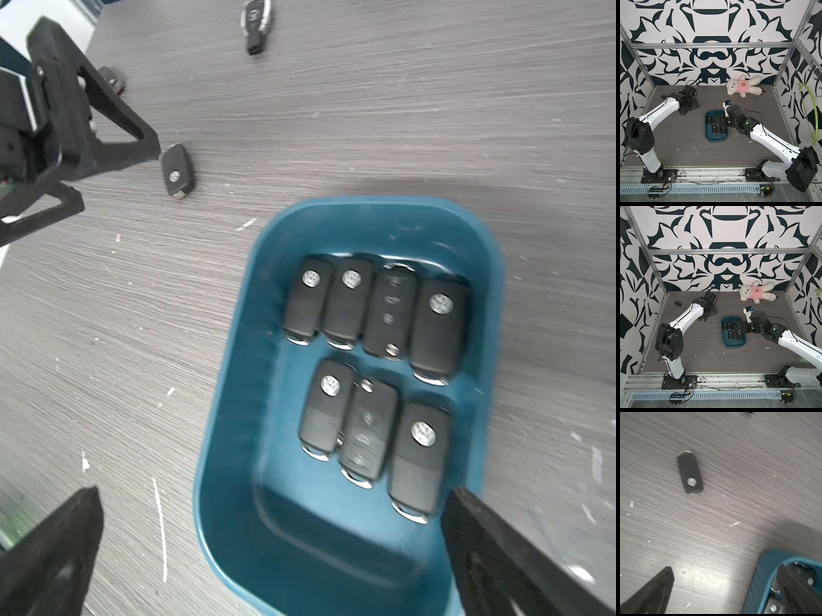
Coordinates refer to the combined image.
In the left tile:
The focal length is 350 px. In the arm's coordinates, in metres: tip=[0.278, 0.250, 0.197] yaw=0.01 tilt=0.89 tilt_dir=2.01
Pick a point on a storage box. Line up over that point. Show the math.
Storage box: pixel (230, 378)
Where the gripper would land: (398, 461)
Offset right in the image ≈ -0.107 m
Offset up in the image ≈ 0.050 m
Image right, in the arm's axes = (cos(yaw), sin(yaw)) = (cos(0.01), sin(0.01)) = (1.000, 0.010)
Image up, in the arm's axes = (-sin(yaw), cos(yaw)) = (-0.010, 1.000)
Move = offset right × image right + offset up × image up = -0.107 × (1.000, 0.010) + 0.050 × (-0.010, 1.000) = (-0.107, 0.049) m
Target = tip + move = (0.278, 0.250) + (-0.107, 0.049) = (0.171, 0.299) m
Length of the move = √((-0.107)² + 0.049²) = 0.118 m
Lined up before moving (within 0.02 m)? 0.118 ≥ 0.02, so no
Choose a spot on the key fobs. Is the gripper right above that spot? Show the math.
Key fobs: pixel (437, 318)
Where the gripper would land: (398, 461)
Offset right in the image ≈ 0.035 m
Offset up in the image ≈ 0.087 m
Image right, in the arm's axes = (cos(yaw), sin(yaw)) = (cos(0.01), sin(0.01)) = (1.000, 0.010)
Image up, in the arm's axes = (-sin(yaw), cos(yaw)) = (-0.010, 1.000)
Move = offset right × image right + offset up × image up = 0.035 × (1.000, 0.010) + 0.087 × (-0.010, 1.000) = (0.034, 0.087) m
Target = tip + move = (0.278, 0.250) + (0.034, 0.087) = (0.312, 0.337) m
Length of the move = √(0.034² + 0.087²) = 0.093 m
Lined up (within 0.02 m)? 0.093 ≥ 0.02, so no
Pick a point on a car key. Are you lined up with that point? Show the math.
Car key: pixel (178, 171)
Where the gripper would land: (398, 461)
Offset right in the image ≈ -0.225 m
Offset up in the image ≈ 0.286 m
Image right, in the arm's axes = (cos(yaw), sin(yaw)) = (cos(0.01), sin(0.01)) = (1.000, 0.010)
Image up, in the arm's axes = (-sin(yaw), cos(yaw)) = (-0.010, 1.000)
Move = offset right × image right + offset up × image up = -0.225 × (1.000, 0.010) + 0.286 × (-0.010, 1.000) = (-0.228, 0.284) m
Target = tip + move = (0.278, 0.250) + (-0.228, 0.284) = (0.050, 0.534) m
Length of the move = √((-0.228)² + 0.284²) = 0.364 m
Lined up (within 0.02 m)? 0.364 ≥ 0.02, so no
